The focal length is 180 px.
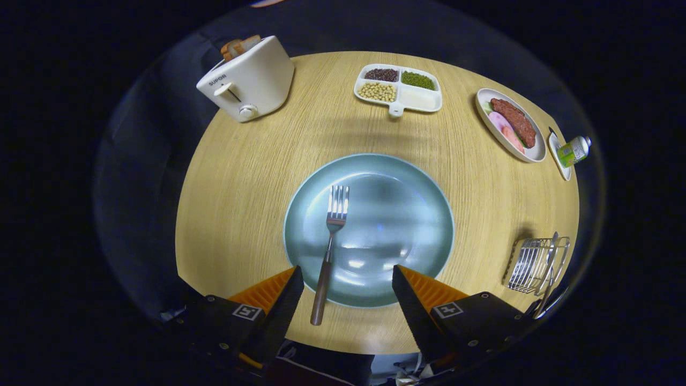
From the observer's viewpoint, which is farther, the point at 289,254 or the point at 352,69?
the point at 352,69

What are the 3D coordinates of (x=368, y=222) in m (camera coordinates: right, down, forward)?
(0.026, 0.032, 0.215)

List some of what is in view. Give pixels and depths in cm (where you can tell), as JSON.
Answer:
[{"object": "blue-green plate", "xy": [407, 214], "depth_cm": 21.0}, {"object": "fork", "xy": [330, 241], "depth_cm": 20.9}, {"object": "wooden worktop", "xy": [241, 177], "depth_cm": 26.5}, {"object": "wire cutlery holder", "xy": [533, 265]}]

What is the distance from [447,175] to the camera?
0.218 metres

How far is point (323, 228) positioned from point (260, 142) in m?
0.212

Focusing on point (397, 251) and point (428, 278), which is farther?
point (397, 251)

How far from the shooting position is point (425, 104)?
23.8 cm

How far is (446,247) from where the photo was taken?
17.7cm

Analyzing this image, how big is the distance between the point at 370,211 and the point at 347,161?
0.078m

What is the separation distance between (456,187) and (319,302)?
24.3 cm

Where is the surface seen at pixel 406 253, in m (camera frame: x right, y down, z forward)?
(0.073, 0.076, 0.200)

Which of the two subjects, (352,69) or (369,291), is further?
(352,69)

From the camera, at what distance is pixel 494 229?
0.188 metres

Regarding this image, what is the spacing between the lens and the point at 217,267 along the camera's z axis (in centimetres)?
24.1

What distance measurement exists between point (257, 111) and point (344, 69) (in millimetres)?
234

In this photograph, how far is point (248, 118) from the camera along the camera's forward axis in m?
0.266

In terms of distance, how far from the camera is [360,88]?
26.1 centimetres

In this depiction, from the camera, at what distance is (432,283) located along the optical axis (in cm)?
10.1
